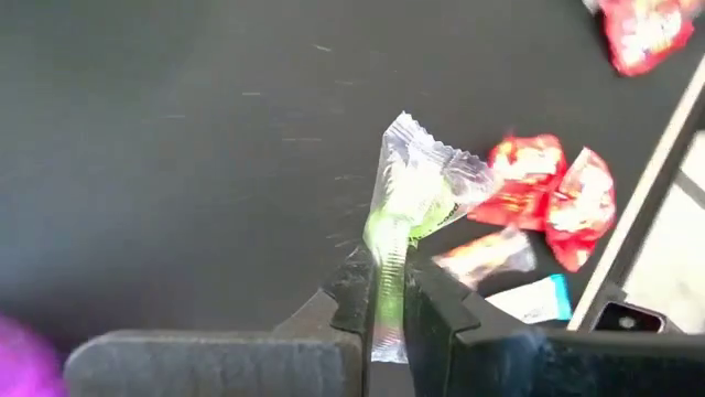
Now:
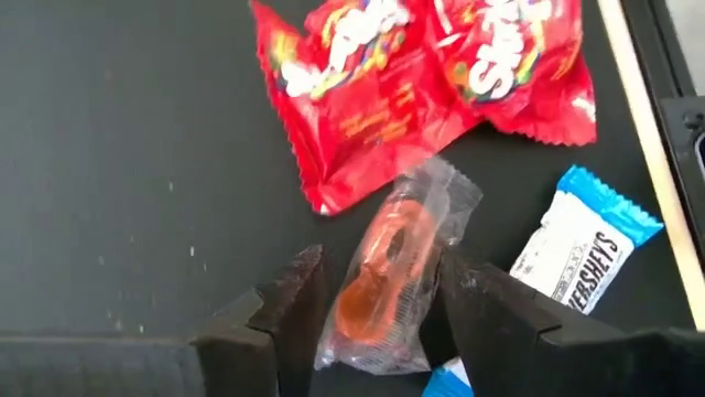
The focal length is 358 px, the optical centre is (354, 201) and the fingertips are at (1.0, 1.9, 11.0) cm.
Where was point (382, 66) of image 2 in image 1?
[530, 184]
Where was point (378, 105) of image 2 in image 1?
[517, 195]
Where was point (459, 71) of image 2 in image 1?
[553, 209]
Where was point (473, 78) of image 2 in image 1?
[554, 215]
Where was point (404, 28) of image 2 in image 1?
[549, 176]
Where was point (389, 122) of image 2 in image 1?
[514, 204]
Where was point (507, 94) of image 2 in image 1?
[561, 230]
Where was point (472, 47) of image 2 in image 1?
[565, 205]
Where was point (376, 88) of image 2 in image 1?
[521, 190]
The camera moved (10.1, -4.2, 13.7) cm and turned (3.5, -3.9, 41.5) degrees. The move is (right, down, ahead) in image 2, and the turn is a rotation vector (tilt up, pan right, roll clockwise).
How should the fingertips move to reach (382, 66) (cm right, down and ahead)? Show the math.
Match in image 1: (530, 184)
Lens distortion: small
With the camera's turn undone = (530, 184) rotated by (-3.5, 3.9, -41.5) degrees = (507, 81)
Shift in x = 507 - 382 = 125 px
Pixels from centre = 507 - 354 = 153 px
Depth = (focal length * move right - pixels from centre * move ahead) / shift = (358 * 10.1 - 153 * 13.7) / 125 = (3615.8 - 2096.1) / 125 = 1519.7 / 125 = 12.2 cm
Right of the camera = (x - centre x) * depth / focal length = (382 - 354) * 12.2 / 358 = 1.0 cm
Down from the camera = (y - centre y) * depth / focal length = (66 - 201) * 12.2 / 358 = -4.6 cm
Offset = (right, down, depth) - fingertips = (1.0, -4.6, 12.2) - (1.0, 1.9, 11.0) = (0.0, -6.5, 1.2) cm
Would closing now pinch that exact spot? no
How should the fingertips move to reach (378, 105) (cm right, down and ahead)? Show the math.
Match in image 1: (517, 195)
Lens distortion: small
With the camera's turn undone = (517, 195) rotated by (-3.5, 3.9, -41.5) degrees = (505, 98)
Shift in x = 505 - 378 = 127 px
Pixels from centre = 505 - 354 = 151 px
Depth = (focal length * move right - pixels from centre * move ahead) / shift = (358 * 10.1 - 151 * 13.7) / 127 = (3615.8 - 2068.7) / 127 = 1547.1 / 127 = 12.2 cm
Right of the camera = (x - centre x) * depth / focal length = (378 - 354) * 12.2 / 358 = 0.8 cm
Down from the camera = (y - centre y) * depth / focal length = (105 - 201) * 12.2 / 358 = -3.3 cm
Offset = (right, down, depth) - fingertips = (0.8, -3.3, 12.2) - (1.0, 1.9, 11.0) = (-0.2, -5.2, 1.2) cm
Would closing now pinch that exact spot? no
